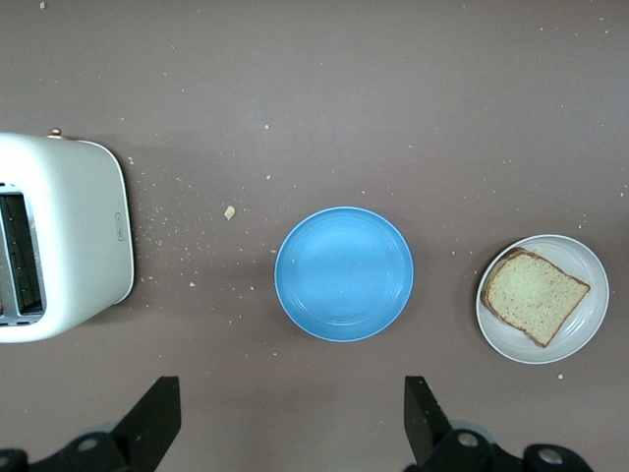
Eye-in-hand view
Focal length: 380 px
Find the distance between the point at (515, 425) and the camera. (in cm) 61.2 cm.
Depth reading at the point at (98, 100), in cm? 52.0 cm.
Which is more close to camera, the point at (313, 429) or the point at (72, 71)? The point at (72, 71).
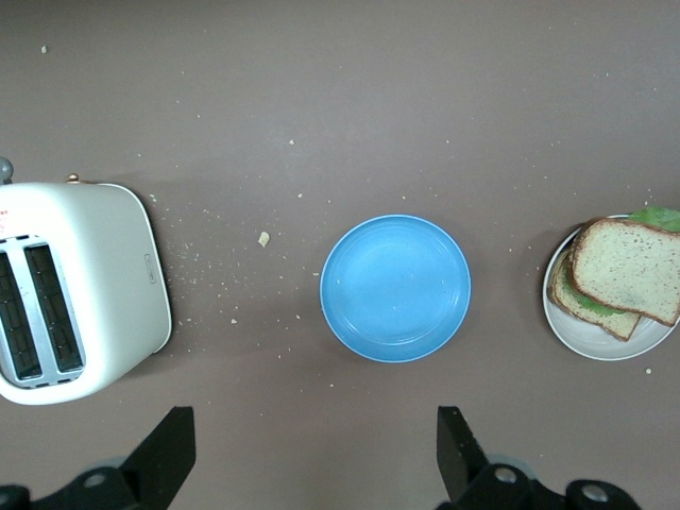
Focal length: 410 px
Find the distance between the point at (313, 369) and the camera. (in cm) 57.7 cm.
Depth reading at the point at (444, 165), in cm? 54.3 cm.
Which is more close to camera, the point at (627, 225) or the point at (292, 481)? The point at (627, 225).
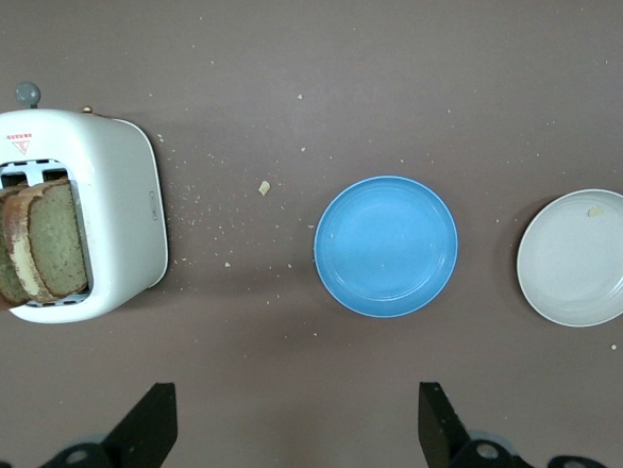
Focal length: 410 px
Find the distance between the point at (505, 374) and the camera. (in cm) 61.3 cm.
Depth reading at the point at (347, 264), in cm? 58.3 cm.
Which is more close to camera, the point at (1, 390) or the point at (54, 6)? The point at (54, 6).
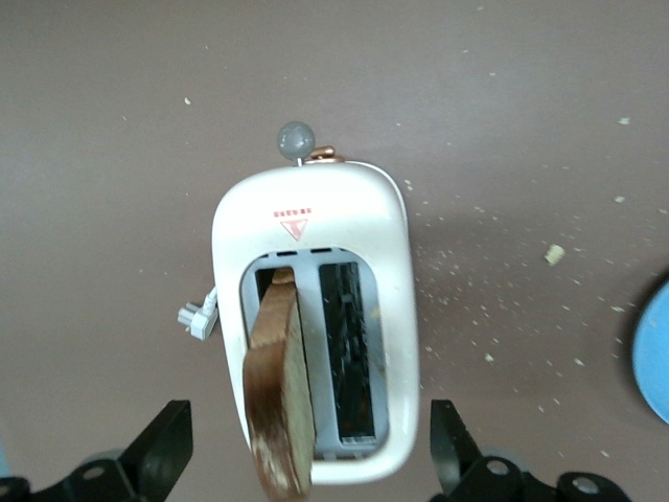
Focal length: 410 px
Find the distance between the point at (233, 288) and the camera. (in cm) 26.2 cm.
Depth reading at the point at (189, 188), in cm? 42.0 cm.
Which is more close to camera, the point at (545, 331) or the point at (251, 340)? The point at (251, 340).
